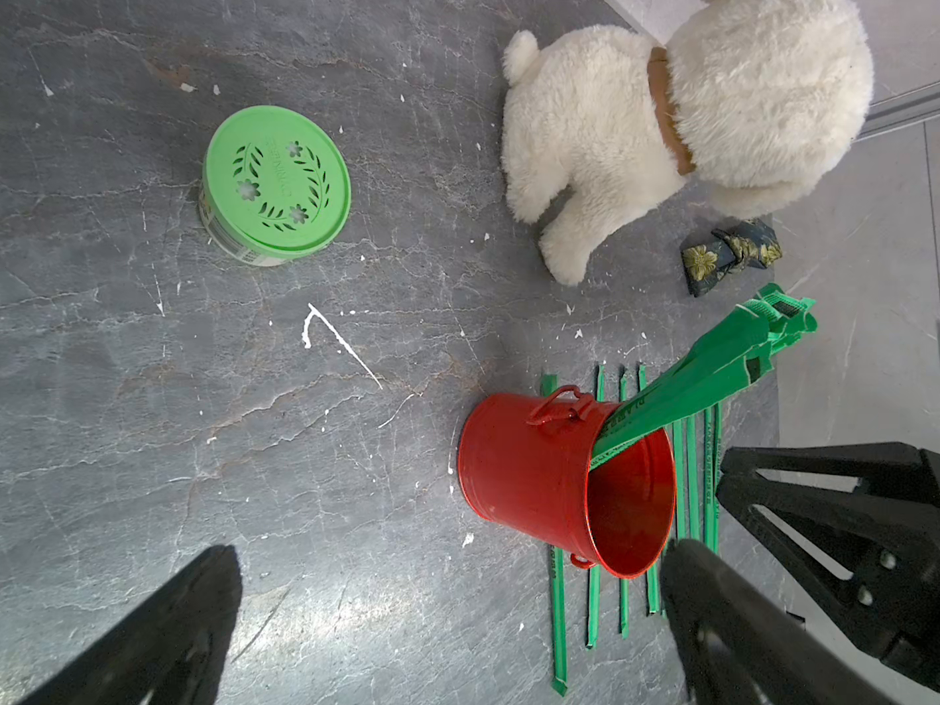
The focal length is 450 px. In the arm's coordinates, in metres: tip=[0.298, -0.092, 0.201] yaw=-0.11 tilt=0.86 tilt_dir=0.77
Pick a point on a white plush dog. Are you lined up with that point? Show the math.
White plush dog: at (575, 133)
Going straight down, the gripper lands at: (251, 466)
Error right in the image ≈ 0.187 m
Error up in the image ≈ 0.209 m
Image right, in the arm's axes = (cos(yaw), sin(yaw)) = (cos(-0.11), sin(-0.11)) = (0.994, -0.110)
Image up, in the arm's axes = (-sin(yaw), cos(yaw)) = (0.110, 0.994)
Move = error right × image right + error up × image up = 0.187 × (0.994, -0.110) + 0.209 × (0.110, 0.994) = (0.209, 0.187) m
New position = tip + move = (0.298, -0.092) + (0.209, 0.187) = (0.507, 0.095) m
Distance to move = √(0.209² + 0.187²) = 0.280 m
Lined up (within 0.02 m)? 0.280 ≥ 0.02, so no
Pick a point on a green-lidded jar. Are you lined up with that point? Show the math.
Green-lidded jar: at (276, 186)
Going straight down, the gripper lands at: (251, 466)
Error right in the image ≈ -0.009 m (measured in the arm's xy plane; from this camera angle, the point appears right of the landing spot)
Error up in the image ≈ 0.127 m
Image right, in the arm's axes = (cos(yaw), sin(yaw)) = (cos(-0.11), sin(-0.11)) = (0.994, -0.110)
Image up, in the arm's axes = (-sin(yaw), cos(yaw)) = (0.110, 0.994)
Move = error right × image right + error up × image up = -0.009 × (0.994, -0.110) + 0.127 × (0.110, 0.994) = (0.005, 0.127) m
New position = tip + move = (0.298, -0.092) + (0.005, 0.127) = (0.303, 0.035) m
Distance to move = √(0.005² + 0.127²) = 0.127 m
Lined up (within 0.02 m)? 0.127 ≥ 0.02, so no
